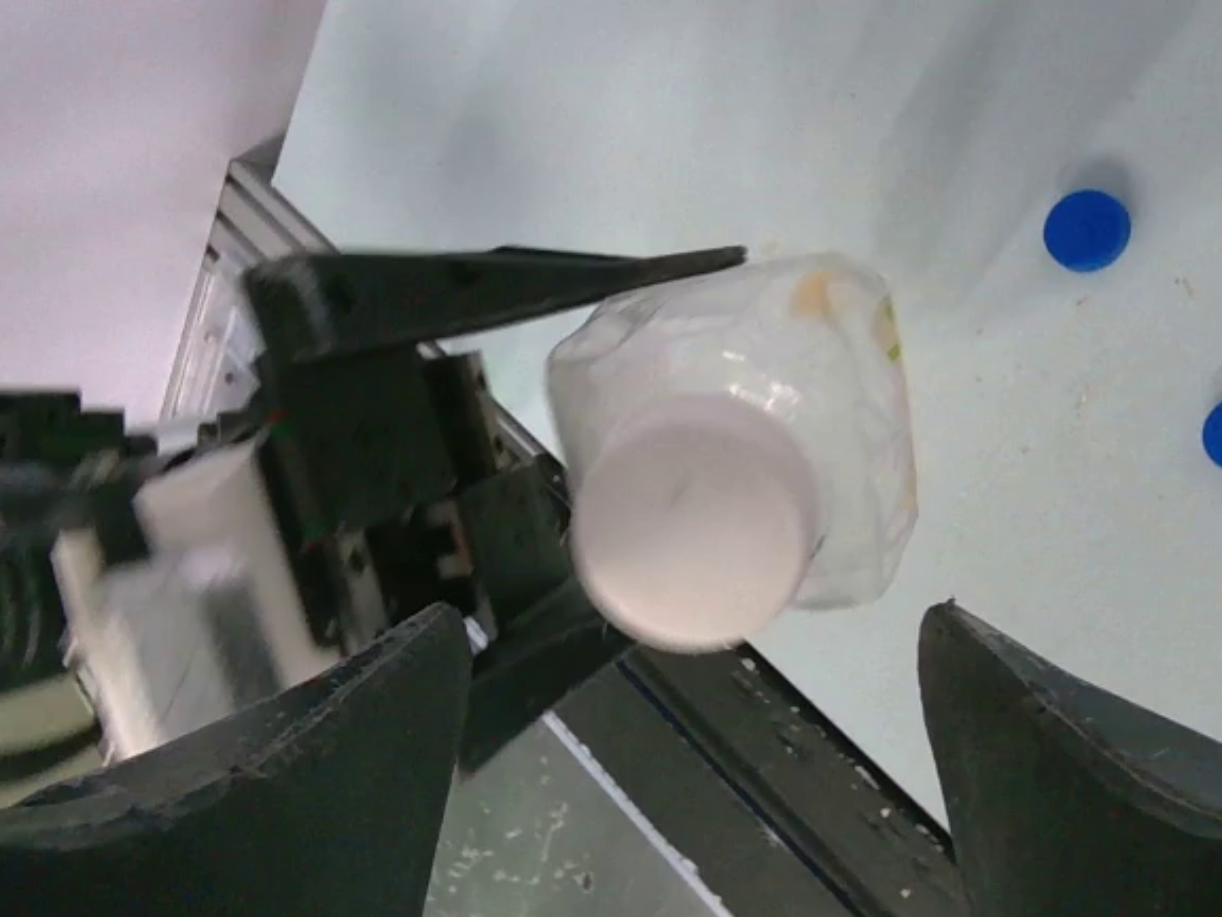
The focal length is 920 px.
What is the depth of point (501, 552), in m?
0.259
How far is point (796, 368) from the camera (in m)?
0.177
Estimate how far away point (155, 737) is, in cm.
14.7
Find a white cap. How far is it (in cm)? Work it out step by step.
Pixel: (696, 493)
Opposite edges: (695, 398), (695, 650)
Apparent size = 650 - 398 = 252 px
Real size ≈ 4.2 cm
Distance = focal length × real size / apparent size = 920 × 4.2 / 252 = 15.3 cm
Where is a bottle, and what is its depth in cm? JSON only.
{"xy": [790, 542], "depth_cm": 14.6}
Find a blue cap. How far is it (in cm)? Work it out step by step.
Pixel: (1089, 221)
Opposite edges: (1087, 189), (1087, 270)
Apparent size = 270 - 189 = 81 px
Real size ≈ 3.0 cm
Distance = focal length × real size / apparent size = 920 × 3.0 / 81 = 34.1 cm
